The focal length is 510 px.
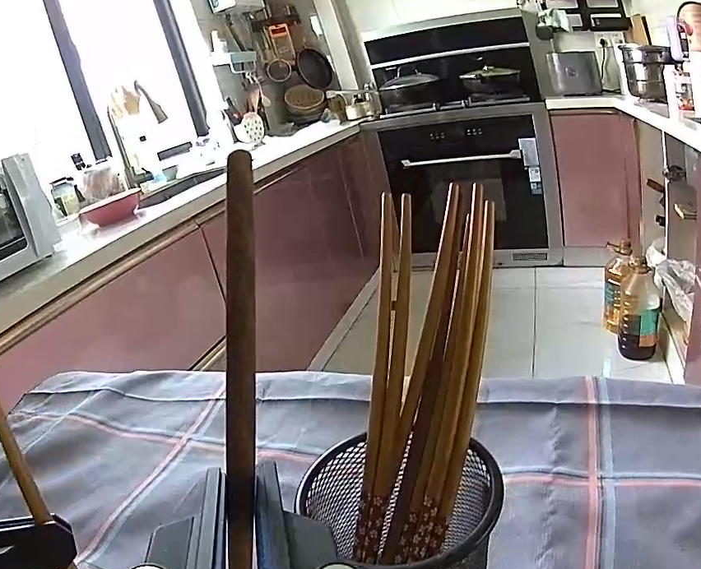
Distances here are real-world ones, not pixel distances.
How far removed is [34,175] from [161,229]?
1.095ft

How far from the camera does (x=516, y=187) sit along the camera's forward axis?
2.268 meters

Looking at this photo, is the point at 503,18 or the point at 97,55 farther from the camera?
the point at 503,18

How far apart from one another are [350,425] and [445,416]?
0.186 meters

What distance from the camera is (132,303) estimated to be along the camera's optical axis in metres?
0.992

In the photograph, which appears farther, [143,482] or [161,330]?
[161,330]

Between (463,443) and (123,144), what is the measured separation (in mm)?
1753

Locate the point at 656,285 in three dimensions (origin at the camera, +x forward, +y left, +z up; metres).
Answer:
(1.517, -1.065, 0.038)

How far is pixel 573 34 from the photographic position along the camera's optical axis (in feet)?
7.448

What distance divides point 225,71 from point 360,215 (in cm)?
98.4

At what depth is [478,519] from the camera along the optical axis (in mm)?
188

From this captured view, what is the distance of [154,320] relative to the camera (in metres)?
1.054

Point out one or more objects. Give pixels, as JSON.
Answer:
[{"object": "mesh holder", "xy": [474, 537]}]

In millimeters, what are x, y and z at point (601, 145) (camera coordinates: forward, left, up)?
(2019, -1150, 642)

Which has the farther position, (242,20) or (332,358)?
(242,20)

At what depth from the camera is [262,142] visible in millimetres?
2405

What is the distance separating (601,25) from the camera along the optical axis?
219.6 cm

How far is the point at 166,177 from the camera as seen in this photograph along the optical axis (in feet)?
5.691
